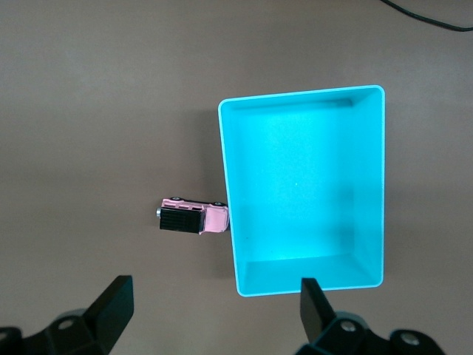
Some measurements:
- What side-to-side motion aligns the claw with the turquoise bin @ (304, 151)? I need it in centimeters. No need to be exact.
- From here, 14 cm to the right.
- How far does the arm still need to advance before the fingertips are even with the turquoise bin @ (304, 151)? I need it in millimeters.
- 374 mm from the fingertips.
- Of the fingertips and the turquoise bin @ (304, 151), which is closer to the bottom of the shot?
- The fingertips are nearer the bottom of the shot than the turquoise bin @ (304, 151).
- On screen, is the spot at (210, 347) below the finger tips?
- Yes.
